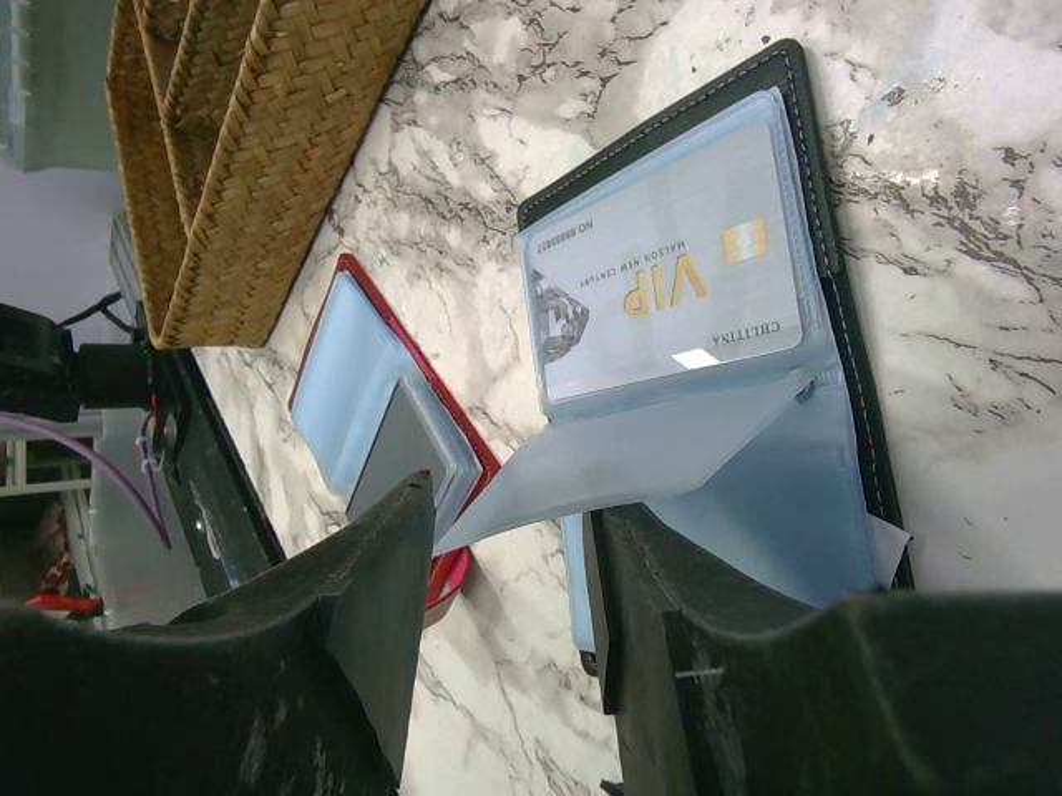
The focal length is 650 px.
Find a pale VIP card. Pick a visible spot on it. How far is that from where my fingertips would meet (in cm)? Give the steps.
Where the fingertips would meet: at (510, 488), depth ≈ 14.9 cm
Pale VIP card: at (661, 281), depth ≈ 17.2 cm
Forward = object depth − fingertip depth = 17.2 − 14.9 = 2.3 cm
Right of the fingertips ≈ 3.9 cm
Down from the fingertips ≈ -5.2 cm
Total distance = √(forward² + right² + down²) = √(2.3² + 3.9² + (-5.2)²) = 6.9 cm
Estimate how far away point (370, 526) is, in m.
0.111
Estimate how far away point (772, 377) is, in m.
0.152
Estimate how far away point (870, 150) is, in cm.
14.3
